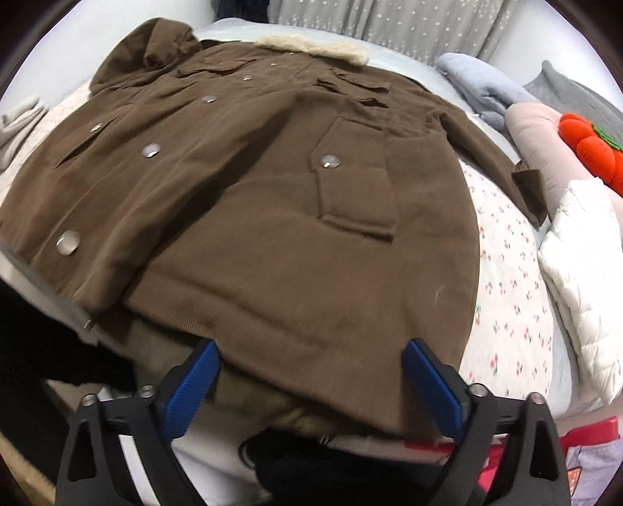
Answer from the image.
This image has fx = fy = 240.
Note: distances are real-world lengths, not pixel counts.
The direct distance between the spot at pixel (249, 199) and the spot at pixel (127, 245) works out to 10 centimeters.
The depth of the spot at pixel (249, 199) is 17 centimeters.
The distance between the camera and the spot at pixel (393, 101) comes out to 32 centimeters.
